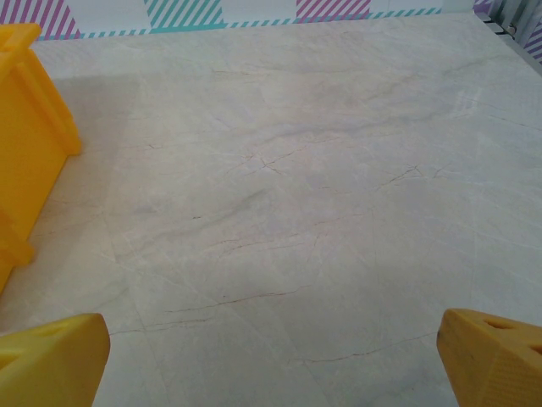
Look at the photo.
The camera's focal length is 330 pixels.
How far is the yellow-orange bin near x=38, y=131 beyond where the jaws currently end, along the gripper axis? Tell me briefly.
About 0.134 m along the axis.
Where does the yellow-orange bin near x=38, y=131 lie vertically with respect to the gripper's line of approach, according to the wrist camera? Answer in a sentence.
Nudge it 0.023 m up.
Before grasping the yellow-orange bin near x=38, y=131, does the gripper need to go left? Return a boolean.
True
